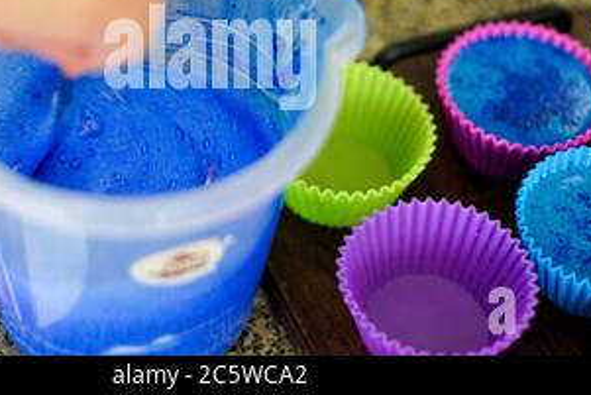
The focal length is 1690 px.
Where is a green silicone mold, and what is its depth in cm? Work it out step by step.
Position in the image: (366, 150)
Opposite edges: (319, 223), (407, 85)
Apparent size = √((407 − 319)² + (223 − 85)²) = 164 px
Physical size ≈ 6.3 cm
Distance from the camera = focal length × physical size ÷ apparent size = 1690 × 6.3 ÷ 164 = 64.9 cm
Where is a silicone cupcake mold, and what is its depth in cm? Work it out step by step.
Position in the image: (436, 282)
Opposite edges: (338, 266), (537, 297)
Apparent size = √((537 − 338)² + (297 − 266)²) = 201 px
Physical size ≈ 7.2 cm
Distance from the camera = focal length × physical size ÷ apparent size = 1690 × 7.2 ÷ 201 = 60.5 cm
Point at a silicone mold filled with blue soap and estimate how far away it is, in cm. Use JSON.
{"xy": [525, 91], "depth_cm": 66.2}
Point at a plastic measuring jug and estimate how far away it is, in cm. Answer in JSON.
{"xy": [81, 232], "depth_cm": 51.3}
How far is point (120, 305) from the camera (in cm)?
55.0
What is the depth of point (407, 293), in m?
0.61
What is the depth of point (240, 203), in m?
0.52
